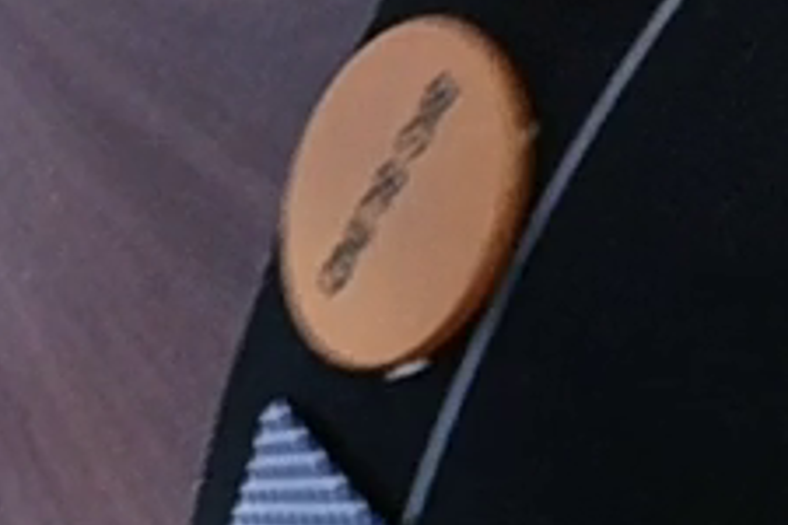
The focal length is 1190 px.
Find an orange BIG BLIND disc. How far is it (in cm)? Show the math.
Position in the image: (408, 190)
Endpoints: (350, 365), (463, 26)
Span in pixels = sqrt((463 - 350)^2 + (365 - 26)^2) = 357 px
Real span ≈ 4.8 cm
Distance = focal length * real span / span in pixels = 1190 * 4.8 / 357 = 16.0 cm
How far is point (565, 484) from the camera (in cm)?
13.6
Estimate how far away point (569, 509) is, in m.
0.135
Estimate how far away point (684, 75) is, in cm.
12.8
